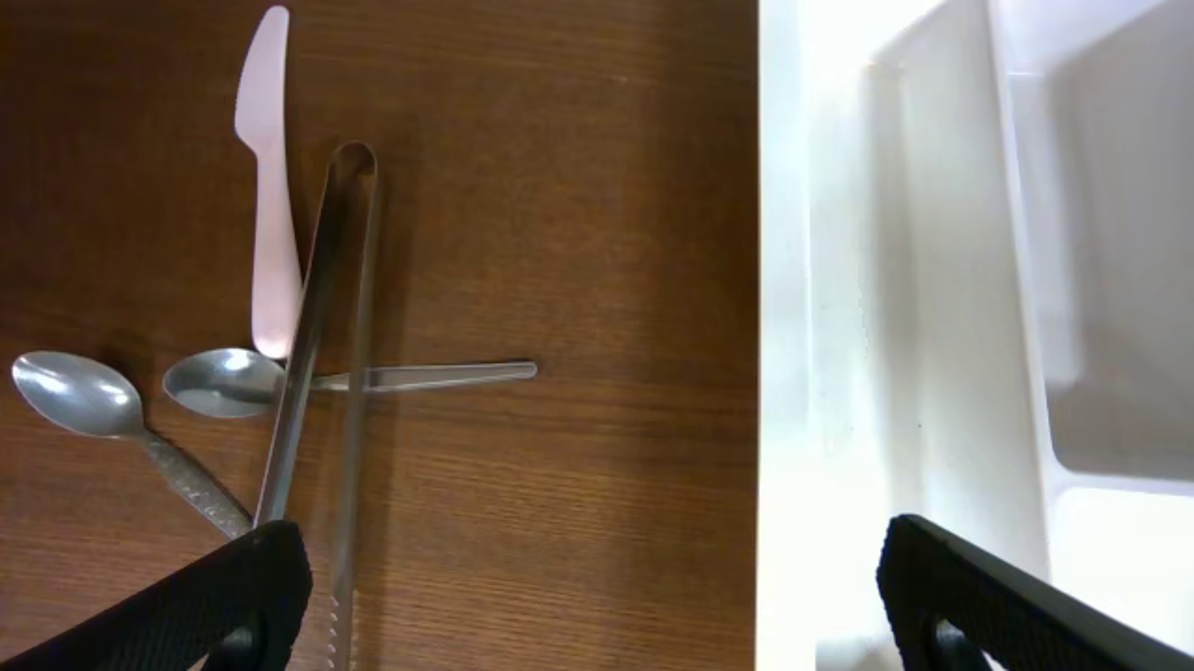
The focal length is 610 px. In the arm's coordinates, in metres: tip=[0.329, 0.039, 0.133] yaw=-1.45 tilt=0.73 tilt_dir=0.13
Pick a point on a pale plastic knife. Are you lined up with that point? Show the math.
Pale plastic knife: pixel (263, 86)
Spot straight below the gripper: (597, 525)
Offset right in the picture ≈ -0.157 m
Offset up in the picture ≈ 0.192 m
Picture right, in the arm's axes = (cos(yaw), sin(yaw)) = (cos(-1.45), sin(-1.45)) = (0.121, -0.993)
Picture up, in the arm's axes = (-sin(yaw), cos(yaw)) = (0.993, 0.121)
Move = offset right × picture right + offset up × picture up = -0.157 × (0.121, -0.993) + 0.192 × (0.993, 0.121) = (0.172, 0.179) m
New position = tip + move = (0.329, 0.039) + (0.172, 0.179) = (0.501, 0.218) m
Distance to move = √(0.172² + 0.179²) = 0.248 m
Lined up (within 0.02 m)? 0.248 ≥ 0.02, so no
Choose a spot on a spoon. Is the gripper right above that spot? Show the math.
Spoon: pixel (81, 394)
Spot straight below the gripper: (597, 525)
Offset right in the picture ≈ -0.195 m
Offset up in the picture ≈ 0.045 m
Picture right, in the arm's axes = (cos(yaw), sin(yaw)) = (cos(-1.45), sin(-1.45)) = (0.121, -0.993)
Picture up, in the arm's axes = (-sin(yaw), cos(yaw)) = (0.993, 0.121)
Move = offset right × picture right + offset up × picture up = -0.195 × (0.121, -0.993) + 0.045 × (0.993, 0.121) = (0.021, 0.199) m
New position = tip + move = (0.329, 0.039) + (0.021, 0.199) = (0.350, 0.238) m
Distance to move = √(0.021² + 0.199²) = 0.200 m
Lined up (within 0.02 m)? 0.200 ≥ 0.02, so no
